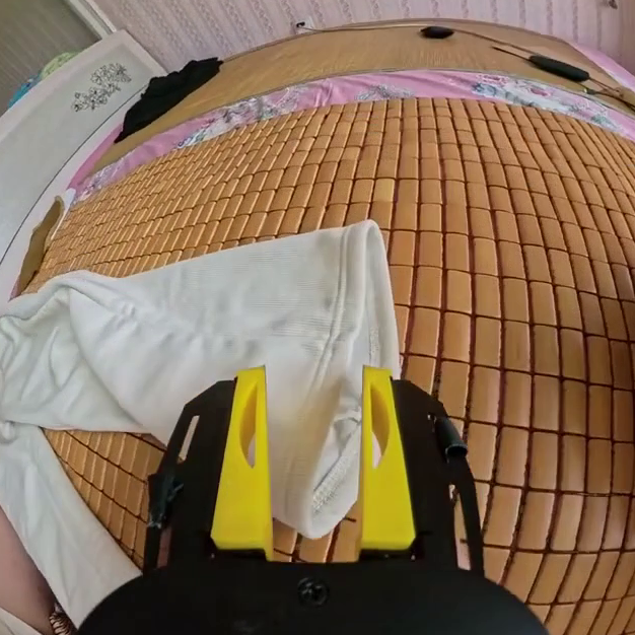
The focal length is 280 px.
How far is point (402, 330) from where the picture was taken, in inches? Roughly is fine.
8 in
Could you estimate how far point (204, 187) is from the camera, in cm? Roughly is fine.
40 cm
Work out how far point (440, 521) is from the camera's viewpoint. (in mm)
53 mm
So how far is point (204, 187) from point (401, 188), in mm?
291 mm
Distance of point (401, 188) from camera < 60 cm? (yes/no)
Yes
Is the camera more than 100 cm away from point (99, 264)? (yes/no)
No
